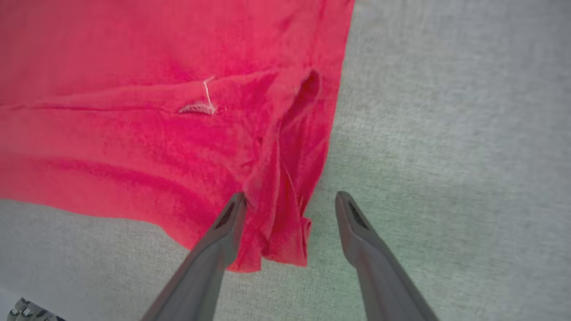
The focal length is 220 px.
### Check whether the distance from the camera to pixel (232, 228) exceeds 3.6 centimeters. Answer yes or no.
Yes

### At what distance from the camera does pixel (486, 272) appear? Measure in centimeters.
I'd say 10.7 centimeters.

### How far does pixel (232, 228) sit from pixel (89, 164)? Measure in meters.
About 0.122 meters.

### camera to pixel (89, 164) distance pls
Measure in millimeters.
Pixel (89, 164) sits about 139 millimeters away.

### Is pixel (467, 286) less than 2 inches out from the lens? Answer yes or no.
No

